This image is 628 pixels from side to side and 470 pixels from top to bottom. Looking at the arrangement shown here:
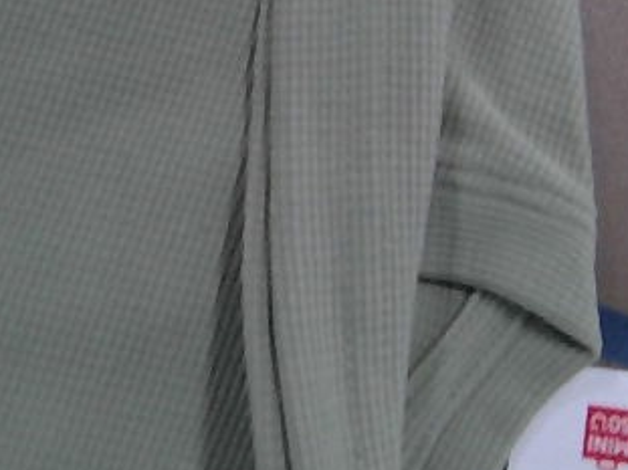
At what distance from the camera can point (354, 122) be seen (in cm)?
18.0

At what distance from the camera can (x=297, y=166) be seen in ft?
0.582

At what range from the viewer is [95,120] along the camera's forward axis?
177 mm

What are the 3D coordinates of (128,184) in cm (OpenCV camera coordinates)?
(-3.5, -1.0, 17.6)

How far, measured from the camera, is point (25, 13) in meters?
0.177

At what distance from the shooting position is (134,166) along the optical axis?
176mm

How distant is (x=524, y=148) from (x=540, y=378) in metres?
0.044

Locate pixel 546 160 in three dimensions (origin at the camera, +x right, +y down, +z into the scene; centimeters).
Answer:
(4.5, -1.4, 18.2)

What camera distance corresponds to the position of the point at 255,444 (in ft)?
0.568

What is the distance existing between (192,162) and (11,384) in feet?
0.174

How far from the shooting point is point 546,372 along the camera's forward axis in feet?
0.594

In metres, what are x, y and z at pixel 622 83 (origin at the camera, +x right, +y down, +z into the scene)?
(0.063, -0.031, 0.192)

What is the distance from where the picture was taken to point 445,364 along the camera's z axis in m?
0.180

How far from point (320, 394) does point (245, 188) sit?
0.135 ft

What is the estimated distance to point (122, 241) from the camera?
0.571 feet

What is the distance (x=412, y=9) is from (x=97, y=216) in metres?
0.074

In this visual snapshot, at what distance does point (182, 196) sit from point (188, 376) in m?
0.034
